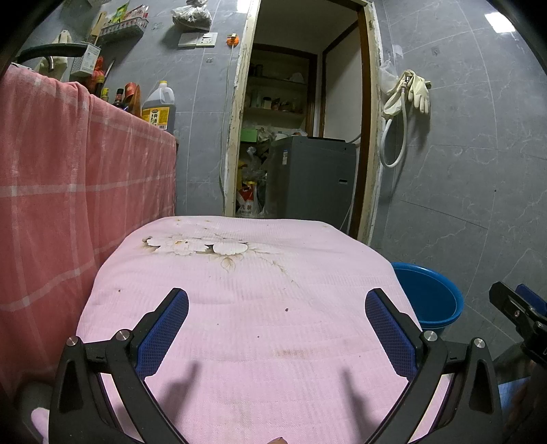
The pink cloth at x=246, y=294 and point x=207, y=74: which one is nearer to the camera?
The pink cloth at x=246, y=294.
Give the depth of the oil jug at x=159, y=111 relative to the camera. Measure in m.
0.607 meters.
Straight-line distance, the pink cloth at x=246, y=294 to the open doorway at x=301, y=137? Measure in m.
1.198 meters.
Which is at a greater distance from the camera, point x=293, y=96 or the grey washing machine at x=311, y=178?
Point x=293, y=96.
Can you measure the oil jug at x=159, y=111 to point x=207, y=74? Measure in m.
0.268 meters.
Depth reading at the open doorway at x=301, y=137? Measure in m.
1.200 meters.
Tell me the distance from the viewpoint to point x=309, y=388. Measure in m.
0.108 meters.
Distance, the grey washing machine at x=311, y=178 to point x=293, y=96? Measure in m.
1.284 meters.
